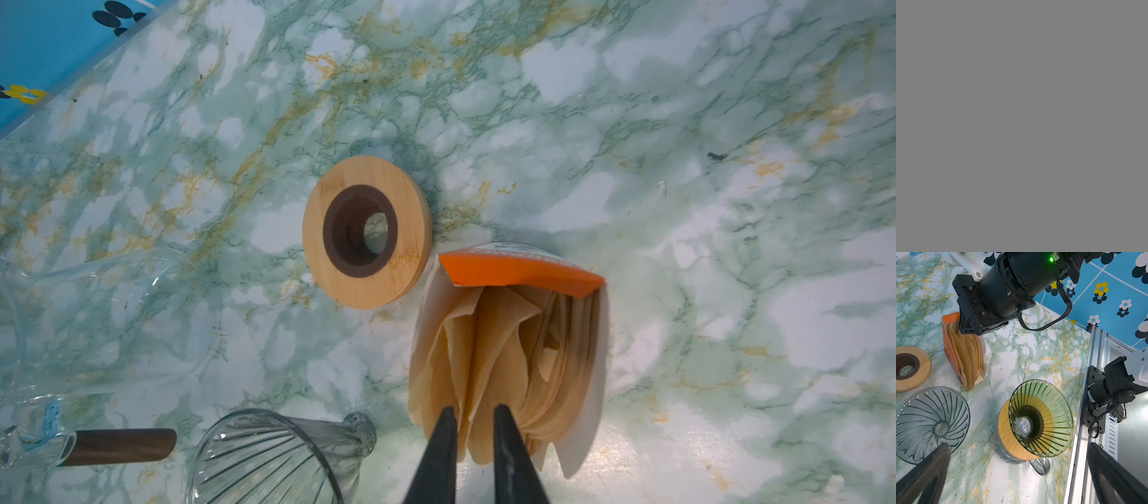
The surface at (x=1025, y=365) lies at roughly 42.0 cm from the camera.
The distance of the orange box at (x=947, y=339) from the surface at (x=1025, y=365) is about 22.0 cm.
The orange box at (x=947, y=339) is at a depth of 27.6 cm.
